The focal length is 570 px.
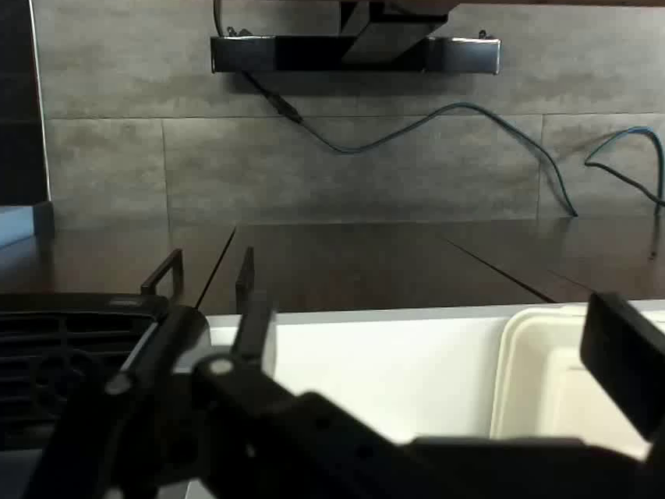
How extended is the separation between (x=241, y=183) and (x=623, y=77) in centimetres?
93.7

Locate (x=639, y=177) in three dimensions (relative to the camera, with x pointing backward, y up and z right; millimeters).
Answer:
(-1415, 176, 749)

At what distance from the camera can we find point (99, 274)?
777mm

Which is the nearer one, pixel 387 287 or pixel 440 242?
pixel 387 287

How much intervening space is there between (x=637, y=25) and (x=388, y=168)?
2.161ft

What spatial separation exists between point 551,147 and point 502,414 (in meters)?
0.996

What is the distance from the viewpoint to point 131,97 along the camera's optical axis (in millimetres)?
1292

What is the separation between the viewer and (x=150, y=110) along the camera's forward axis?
51.21 inches

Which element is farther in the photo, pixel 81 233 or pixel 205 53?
pixel 205 53

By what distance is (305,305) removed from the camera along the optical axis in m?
0.683

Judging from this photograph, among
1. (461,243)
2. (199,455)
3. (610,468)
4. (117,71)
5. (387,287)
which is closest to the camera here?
(610,468)

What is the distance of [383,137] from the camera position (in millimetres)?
1360

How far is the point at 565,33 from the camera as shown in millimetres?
1342

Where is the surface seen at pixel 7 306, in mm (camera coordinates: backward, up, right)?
(-566, -57, -326)

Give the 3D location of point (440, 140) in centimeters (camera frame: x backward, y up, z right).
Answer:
(-137.2, 26.0, 25.6)

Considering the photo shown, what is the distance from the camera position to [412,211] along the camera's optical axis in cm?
139.8

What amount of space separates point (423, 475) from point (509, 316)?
52.4 cm

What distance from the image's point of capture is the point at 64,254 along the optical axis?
36.67 inches

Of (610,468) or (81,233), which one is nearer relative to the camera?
(610,468)

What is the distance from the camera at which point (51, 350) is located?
561 mm

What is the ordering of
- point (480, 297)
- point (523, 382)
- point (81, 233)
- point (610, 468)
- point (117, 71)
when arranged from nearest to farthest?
1. point (610, 468)
2. point (523, 382)
3. point (480, 297)
4. point (81, 233)
5. point (117, 71)

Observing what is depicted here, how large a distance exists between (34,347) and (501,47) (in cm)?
118.2

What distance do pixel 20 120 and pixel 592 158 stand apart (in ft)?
4.363
